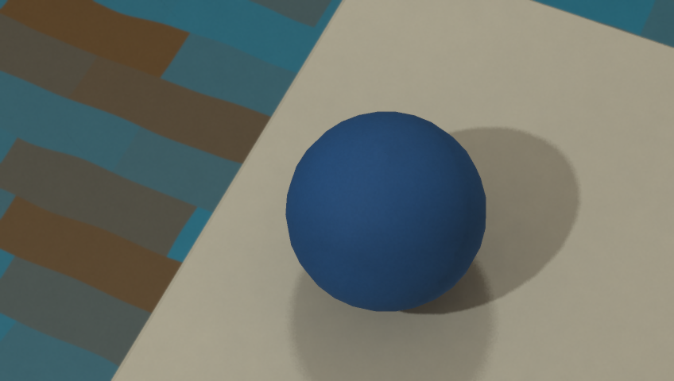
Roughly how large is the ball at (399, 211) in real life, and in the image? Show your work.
True span ~ 6.5 cm
Edge pixels: (285, 211), (485, 211)
Span in the image = 485 - 285 = 200 px
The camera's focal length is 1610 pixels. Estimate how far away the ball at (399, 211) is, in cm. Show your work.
Distance from the camera = focal length * true span / span in the image = 1610 * 6.5 / 200 = 52.3 cm
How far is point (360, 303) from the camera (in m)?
0.525
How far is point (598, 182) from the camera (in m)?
0.577
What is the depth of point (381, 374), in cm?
54.2
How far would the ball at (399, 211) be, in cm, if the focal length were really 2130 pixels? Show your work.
Distance from the camera = focal length * true span / span in the image = 2130 * 6.5 / 200 = 69.2 cm
